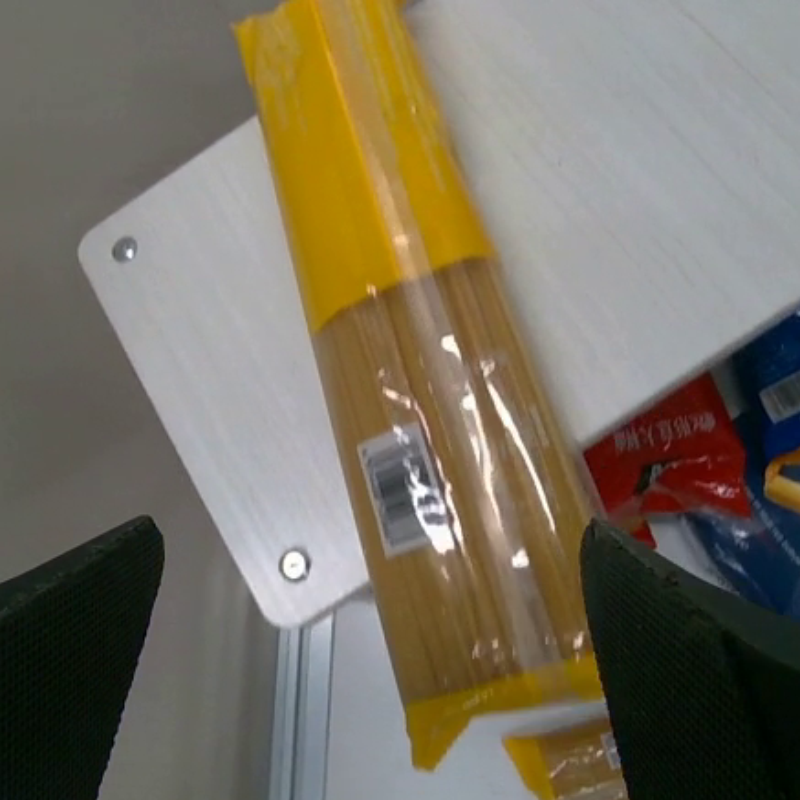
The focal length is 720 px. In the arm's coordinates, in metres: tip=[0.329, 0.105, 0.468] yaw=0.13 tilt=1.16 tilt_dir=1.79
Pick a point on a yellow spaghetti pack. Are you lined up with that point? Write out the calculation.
Yellow spaghetti pack: at (471, 504)
Spot straight below the gripper: (428, 566)
Gap right in the image ≈ 0.014 m
Gap up in the image ≈ 0.019 m
Image right, in the arm's axes = (cos(yaw), sin(yaw)) = (cos(0.13), sin(0.13)) = (0.992, 0.130)
Image up, in the arm's axes = (-sin(yaw), cos(yaw)) = (-0.130, 0.992)
Move = gap right × image right + gap up × image up = 0.014 × (0.992, 0.130) + 0.019 × (-0.130, 0.992) = (0.011, 0.021) m
New position = tip + move = (0.329, 0.105) + (0.011, 0.021) = (0.340, 0.126) m
Length of the move = √(0.011² + 0.021²) = 0.024 m
Lined up (within 0.02 m)? 0.024 ≥ 0.02, so no
